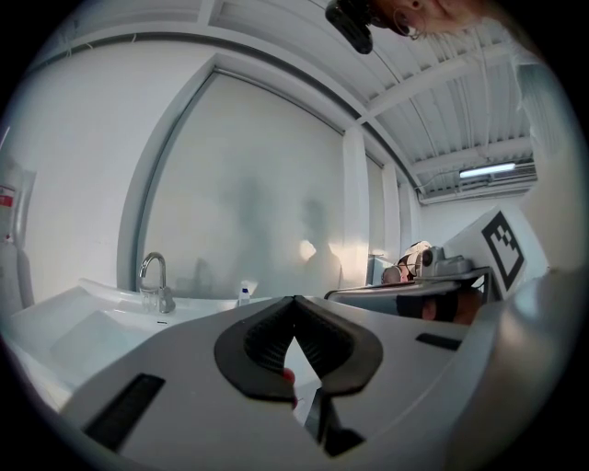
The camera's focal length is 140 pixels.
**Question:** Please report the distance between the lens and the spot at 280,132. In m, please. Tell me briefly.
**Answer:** The spot at 280,132 is at a depth of 0.97 m.

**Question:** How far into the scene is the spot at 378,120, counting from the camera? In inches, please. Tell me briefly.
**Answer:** From the lens, the spot at 378,120 is about 54 in away.

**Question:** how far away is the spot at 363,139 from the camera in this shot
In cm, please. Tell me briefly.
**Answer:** Along the camera's viewing axis, the spot at 363,139 is 150 cm out.

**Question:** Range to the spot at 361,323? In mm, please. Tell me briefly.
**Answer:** The spot at 361,323 sits 61 mm from the camera.

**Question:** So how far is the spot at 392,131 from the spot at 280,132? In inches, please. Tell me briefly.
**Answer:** The 3D distance between the spot at 392,131 and the spot at 280,132 comes to 70 in.

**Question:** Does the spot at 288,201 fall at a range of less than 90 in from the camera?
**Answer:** Yes

